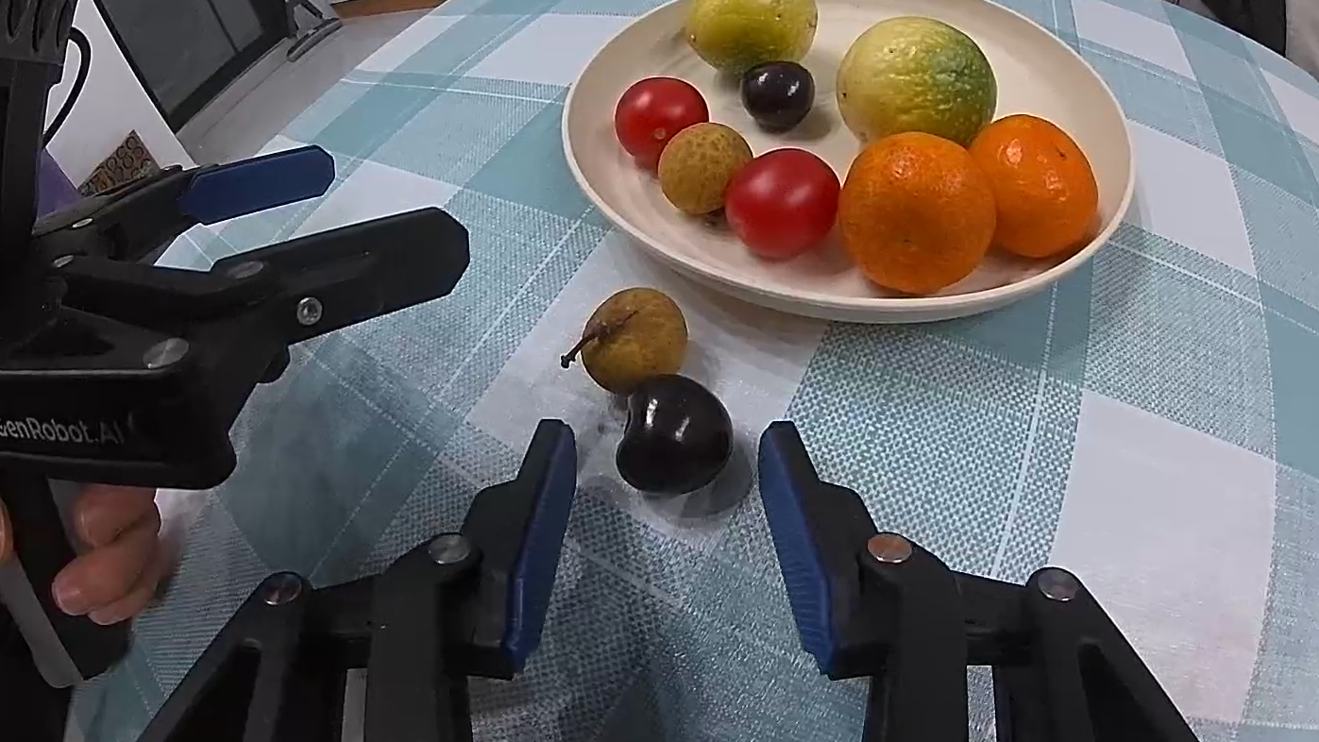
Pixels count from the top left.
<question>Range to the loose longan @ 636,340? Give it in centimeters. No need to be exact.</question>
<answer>~13 centimeters.</answer>
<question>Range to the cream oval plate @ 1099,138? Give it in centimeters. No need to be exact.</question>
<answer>~15 centimeters.</answer>
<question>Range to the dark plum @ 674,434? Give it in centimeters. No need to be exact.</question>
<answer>~12 centimeters.</answer>
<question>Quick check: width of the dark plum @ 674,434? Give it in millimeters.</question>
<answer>~24 millimeters.</answer>
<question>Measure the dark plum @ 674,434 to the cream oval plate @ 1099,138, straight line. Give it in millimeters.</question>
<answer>~171 millimeters.</answer>
